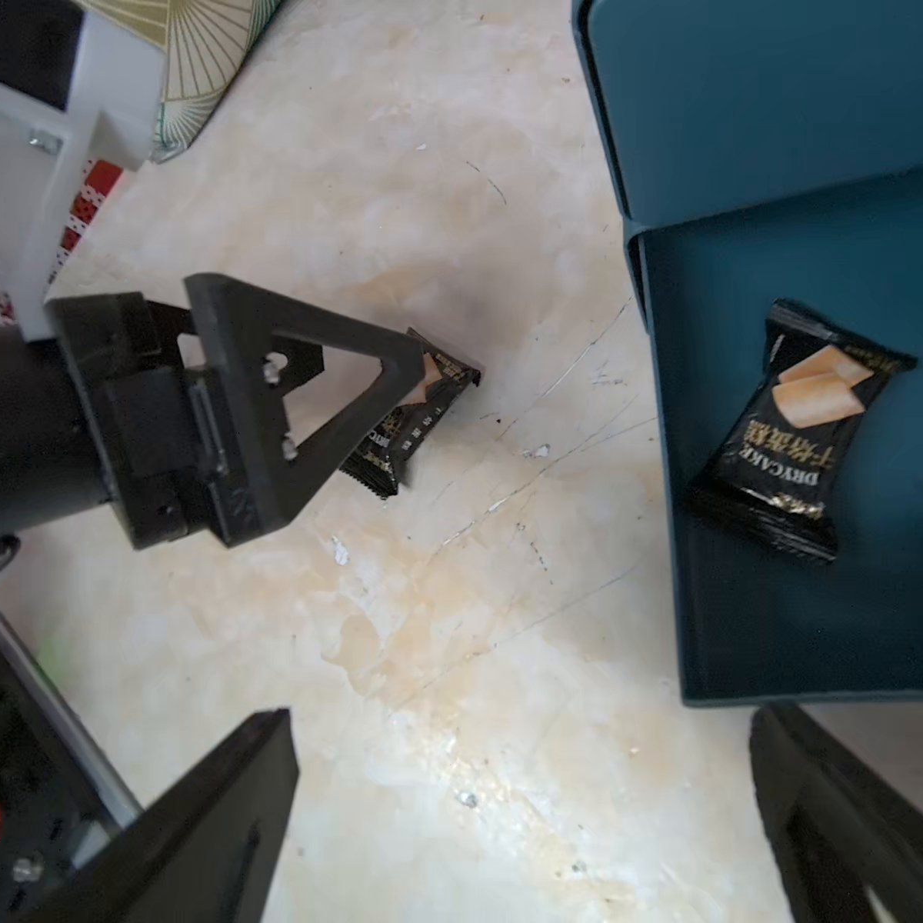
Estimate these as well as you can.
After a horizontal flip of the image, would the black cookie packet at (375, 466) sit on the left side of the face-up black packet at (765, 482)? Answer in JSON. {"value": "no"}
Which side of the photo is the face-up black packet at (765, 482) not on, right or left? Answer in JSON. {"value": "left"}
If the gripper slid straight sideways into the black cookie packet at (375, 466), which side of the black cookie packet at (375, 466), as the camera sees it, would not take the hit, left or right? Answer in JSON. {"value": "left"}
